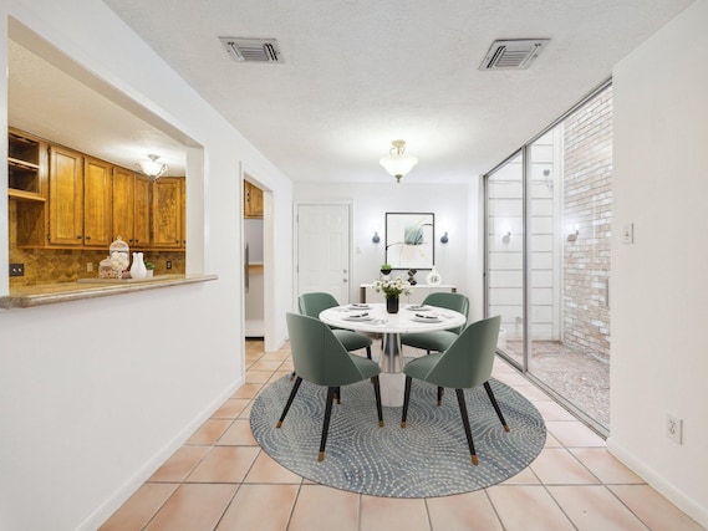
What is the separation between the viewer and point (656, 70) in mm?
1595

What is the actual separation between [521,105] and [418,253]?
2.84 meters

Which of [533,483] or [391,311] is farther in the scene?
[391,311]

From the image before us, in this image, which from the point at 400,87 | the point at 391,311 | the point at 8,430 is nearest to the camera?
the point at 8,430

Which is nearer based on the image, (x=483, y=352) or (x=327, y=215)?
(x=483, y=352)

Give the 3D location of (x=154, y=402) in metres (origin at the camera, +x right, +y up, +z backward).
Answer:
(-1.09, -0.75, -1.89)

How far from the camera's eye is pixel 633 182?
173cm

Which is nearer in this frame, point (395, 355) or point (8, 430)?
point (8, 430)

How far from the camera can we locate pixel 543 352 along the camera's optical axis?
3.61 metres

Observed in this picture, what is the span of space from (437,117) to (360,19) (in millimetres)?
1237

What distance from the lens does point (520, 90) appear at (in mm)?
2182

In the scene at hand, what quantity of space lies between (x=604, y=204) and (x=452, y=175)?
6.25 ft

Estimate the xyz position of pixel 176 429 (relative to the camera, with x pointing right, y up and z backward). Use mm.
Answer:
(-1068, -992, -2080)

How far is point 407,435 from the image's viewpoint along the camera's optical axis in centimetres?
213

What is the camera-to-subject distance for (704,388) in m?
1.35

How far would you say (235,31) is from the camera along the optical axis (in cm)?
170

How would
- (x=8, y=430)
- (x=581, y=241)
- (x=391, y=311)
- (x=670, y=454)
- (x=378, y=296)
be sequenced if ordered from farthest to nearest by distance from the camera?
1. (x=378, y=296)
2. (x=581, y=241)
3. (x=391, y=311)
4. (x=670, y=454)
5. (x=8, y=430)

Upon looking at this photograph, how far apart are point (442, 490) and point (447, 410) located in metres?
0.86

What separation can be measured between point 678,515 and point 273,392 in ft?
8.48

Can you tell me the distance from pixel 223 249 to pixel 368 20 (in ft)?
6.20

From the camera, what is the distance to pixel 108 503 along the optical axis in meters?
1.55

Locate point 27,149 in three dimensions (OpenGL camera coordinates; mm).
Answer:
(-2971, 1059, -3216)

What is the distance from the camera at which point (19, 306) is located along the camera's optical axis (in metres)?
1.12
